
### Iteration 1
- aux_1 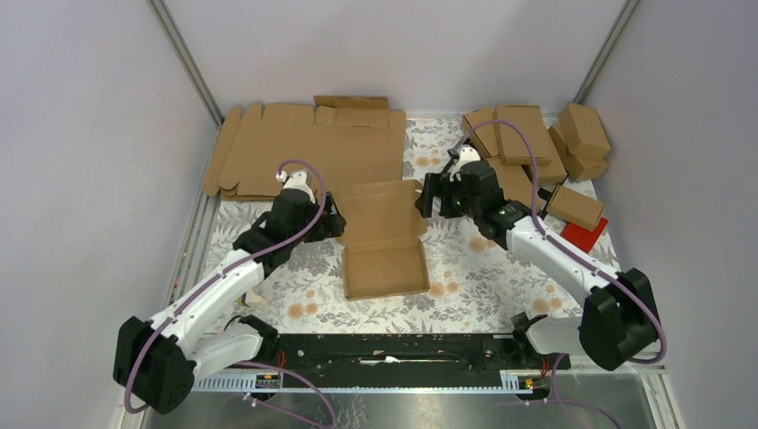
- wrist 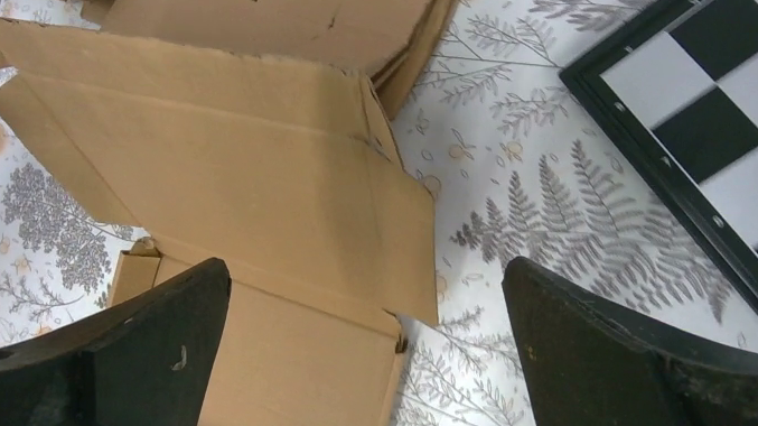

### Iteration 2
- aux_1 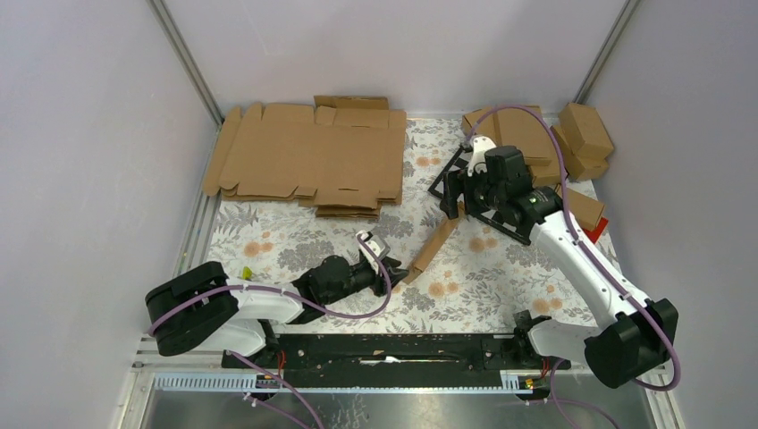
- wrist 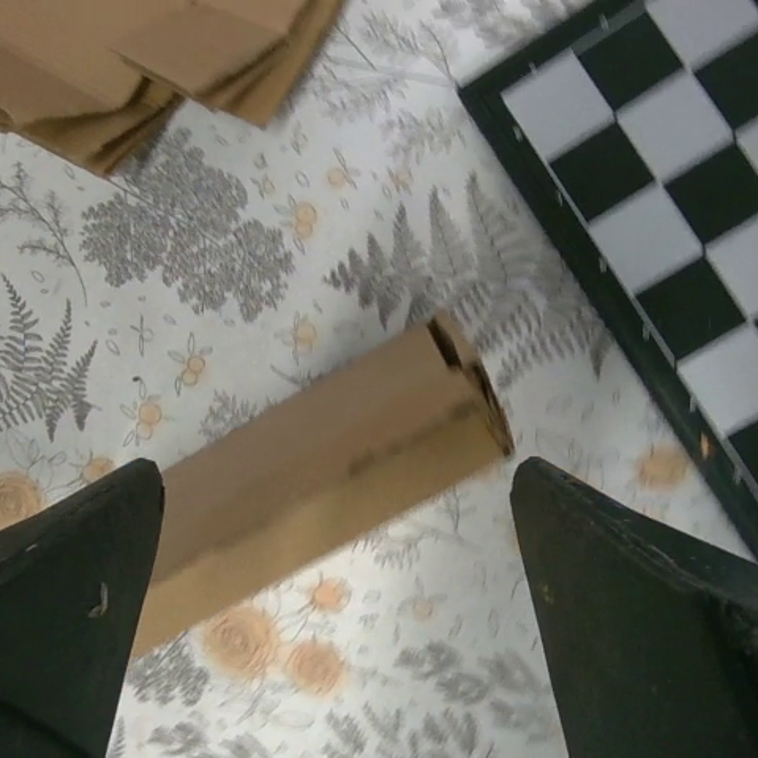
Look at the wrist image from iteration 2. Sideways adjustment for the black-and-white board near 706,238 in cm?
15.9 to the right
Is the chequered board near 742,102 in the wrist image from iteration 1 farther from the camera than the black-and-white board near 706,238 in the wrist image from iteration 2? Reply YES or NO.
NO.
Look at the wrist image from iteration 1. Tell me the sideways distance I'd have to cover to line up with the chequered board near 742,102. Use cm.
17.6 to the right
